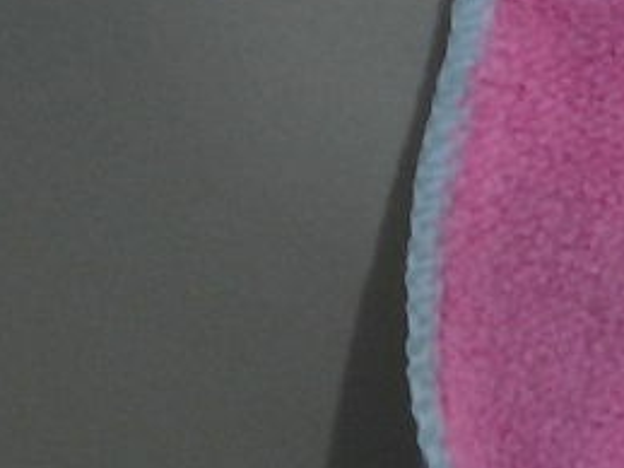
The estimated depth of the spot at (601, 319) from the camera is sixteen centimetres.
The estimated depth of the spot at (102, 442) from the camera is sixteen centimetres.
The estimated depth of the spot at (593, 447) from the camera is sixteen centimetres.
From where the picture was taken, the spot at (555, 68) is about fifteen centimetres away.
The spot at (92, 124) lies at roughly fifteen centimetres from the camera.
